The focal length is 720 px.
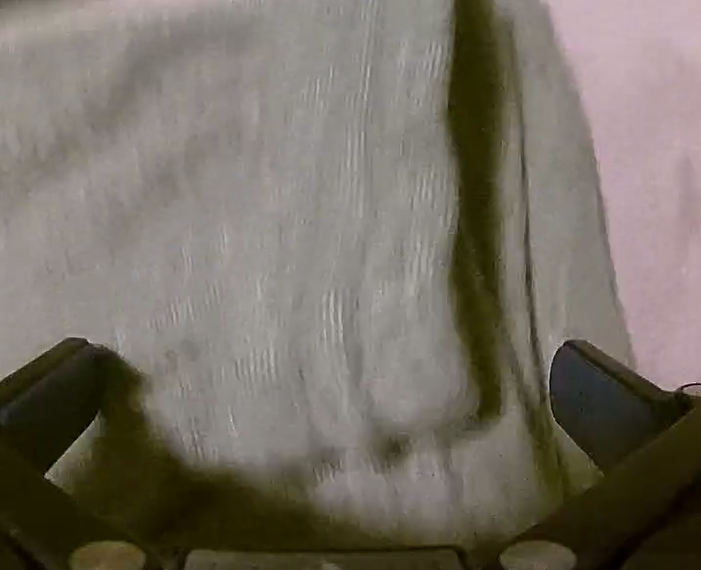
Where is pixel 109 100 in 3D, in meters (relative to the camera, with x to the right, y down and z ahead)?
(-0.066, -0.049, 0.186)

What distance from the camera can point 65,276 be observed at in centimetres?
17.4

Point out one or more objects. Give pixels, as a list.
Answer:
- pants [216, 219]

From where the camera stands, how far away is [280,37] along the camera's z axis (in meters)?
0.17

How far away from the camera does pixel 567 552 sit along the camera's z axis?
0.06m

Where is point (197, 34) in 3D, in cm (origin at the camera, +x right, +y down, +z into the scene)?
(-4.0, -6.5, 18.0)

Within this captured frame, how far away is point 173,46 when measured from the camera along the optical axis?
0.18 m

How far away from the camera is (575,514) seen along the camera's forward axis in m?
0.07

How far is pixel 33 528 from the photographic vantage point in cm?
6.4

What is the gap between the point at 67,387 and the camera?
117 millimetres

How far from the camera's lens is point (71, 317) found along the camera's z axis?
168mm
